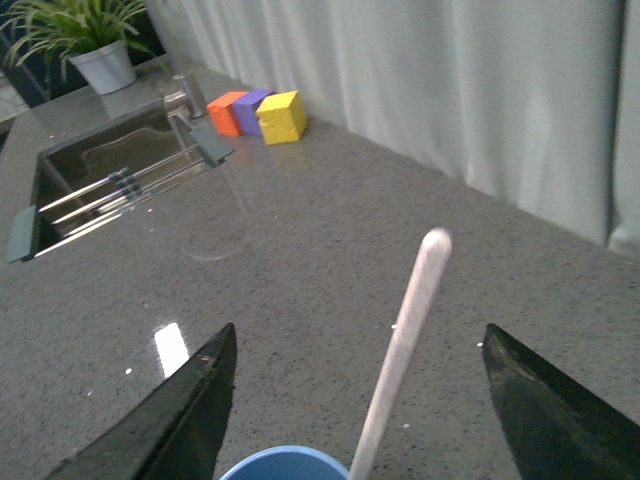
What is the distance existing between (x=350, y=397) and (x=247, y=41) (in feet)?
2.393

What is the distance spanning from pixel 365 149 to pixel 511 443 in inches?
19.97

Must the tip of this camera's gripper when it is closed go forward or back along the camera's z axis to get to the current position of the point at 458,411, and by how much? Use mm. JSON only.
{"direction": "forward", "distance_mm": 163}

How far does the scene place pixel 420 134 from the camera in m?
0.475

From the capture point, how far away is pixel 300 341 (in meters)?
0.340

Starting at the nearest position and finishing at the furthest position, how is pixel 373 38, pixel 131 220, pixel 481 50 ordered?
1. pixel 481 50
2. pixel 373 38
3. pixel 131 220

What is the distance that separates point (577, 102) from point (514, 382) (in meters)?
0.281

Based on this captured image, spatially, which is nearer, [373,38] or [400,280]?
[400,280]

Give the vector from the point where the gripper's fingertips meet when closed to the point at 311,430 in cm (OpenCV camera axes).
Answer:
(-1.4, 10.8, 17.8)

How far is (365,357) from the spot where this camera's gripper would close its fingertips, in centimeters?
22.3

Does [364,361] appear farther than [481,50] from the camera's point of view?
No

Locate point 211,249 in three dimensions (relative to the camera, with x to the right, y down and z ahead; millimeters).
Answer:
(-130, 6, 477)

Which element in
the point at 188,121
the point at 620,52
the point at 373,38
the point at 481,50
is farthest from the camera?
the point at 188,121

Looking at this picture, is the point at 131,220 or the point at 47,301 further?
the point at 131,220

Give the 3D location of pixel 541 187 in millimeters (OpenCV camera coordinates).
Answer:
(202, -52, 361)

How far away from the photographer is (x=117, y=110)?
1041mm

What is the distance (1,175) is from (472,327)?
105.0 centimetres

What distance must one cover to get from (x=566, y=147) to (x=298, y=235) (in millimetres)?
270

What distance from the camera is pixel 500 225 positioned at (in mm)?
388

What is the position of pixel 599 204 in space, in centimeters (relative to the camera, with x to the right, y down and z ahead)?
(21.7, -3.1, 30.7)

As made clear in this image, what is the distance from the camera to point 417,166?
0.495 meters

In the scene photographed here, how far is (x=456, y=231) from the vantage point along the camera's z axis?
396 millimetres

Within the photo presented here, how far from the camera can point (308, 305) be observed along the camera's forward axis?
36.9cm

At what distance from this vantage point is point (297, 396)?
0.988ft

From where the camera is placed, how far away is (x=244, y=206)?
53.2 centimetres

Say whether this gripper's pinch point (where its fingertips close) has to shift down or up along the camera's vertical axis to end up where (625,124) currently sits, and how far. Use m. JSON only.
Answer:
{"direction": "up", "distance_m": 0.099}

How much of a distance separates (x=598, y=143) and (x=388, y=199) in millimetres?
218
